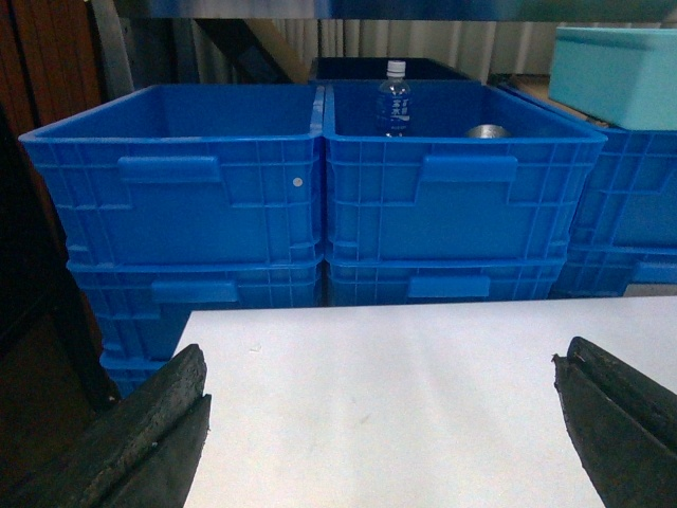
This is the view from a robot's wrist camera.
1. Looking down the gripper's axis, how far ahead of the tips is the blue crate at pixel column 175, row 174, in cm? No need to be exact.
about 35 cm
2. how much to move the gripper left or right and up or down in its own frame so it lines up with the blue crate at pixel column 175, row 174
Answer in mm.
184 mm left / 72 mm down
